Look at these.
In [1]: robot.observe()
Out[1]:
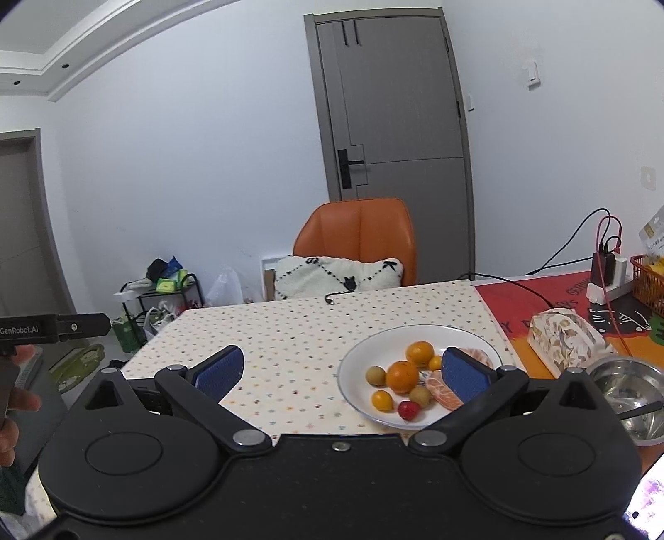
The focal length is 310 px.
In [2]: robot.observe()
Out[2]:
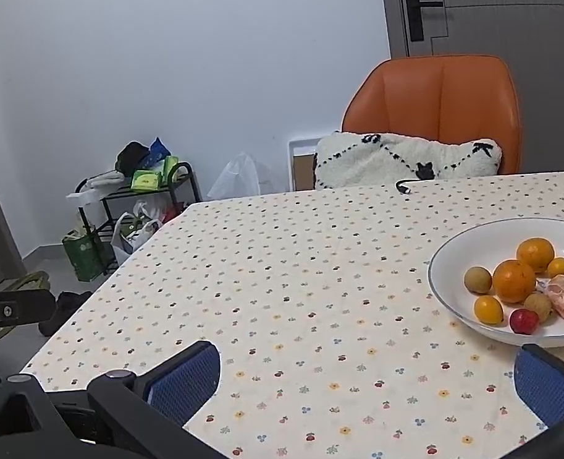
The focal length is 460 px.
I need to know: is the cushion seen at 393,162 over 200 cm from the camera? nope
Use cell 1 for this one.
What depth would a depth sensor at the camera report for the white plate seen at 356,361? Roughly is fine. 42 cm
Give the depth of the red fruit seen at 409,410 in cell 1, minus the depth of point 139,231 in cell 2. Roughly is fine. -171 cm
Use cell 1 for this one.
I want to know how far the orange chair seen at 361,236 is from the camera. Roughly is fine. 116 cm
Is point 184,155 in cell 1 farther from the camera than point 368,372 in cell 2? yep
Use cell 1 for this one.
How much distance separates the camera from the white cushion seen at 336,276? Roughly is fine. 107 cm
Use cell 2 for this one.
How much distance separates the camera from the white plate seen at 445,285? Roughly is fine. 41 cm
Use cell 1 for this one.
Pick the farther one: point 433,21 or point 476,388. point 433,21
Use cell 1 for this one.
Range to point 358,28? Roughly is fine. 149 cm
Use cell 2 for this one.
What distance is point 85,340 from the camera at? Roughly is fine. 51 cm
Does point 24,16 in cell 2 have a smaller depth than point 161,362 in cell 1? nope
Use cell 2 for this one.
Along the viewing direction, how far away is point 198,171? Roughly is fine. 229 cm
